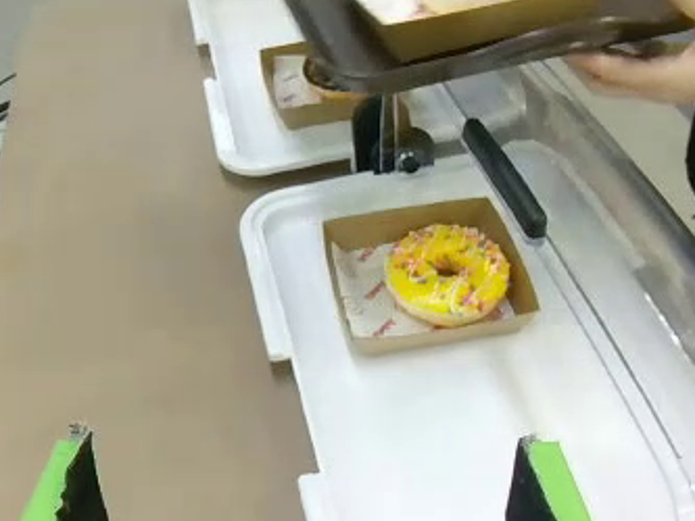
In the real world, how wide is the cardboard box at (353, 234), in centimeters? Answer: It's about 14.9 cm across.
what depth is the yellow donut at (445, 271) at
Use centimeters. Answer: Its depth is about 56.8 cm.
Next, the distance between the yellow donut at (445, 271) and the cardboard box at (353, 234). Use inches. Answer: It's about 3.5 in.
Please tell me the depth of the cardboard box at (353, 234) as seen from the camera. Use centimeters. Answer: 62.1 cm from the camera.
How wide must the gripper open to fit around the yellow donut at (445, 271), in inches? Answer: 3.6 in wide.
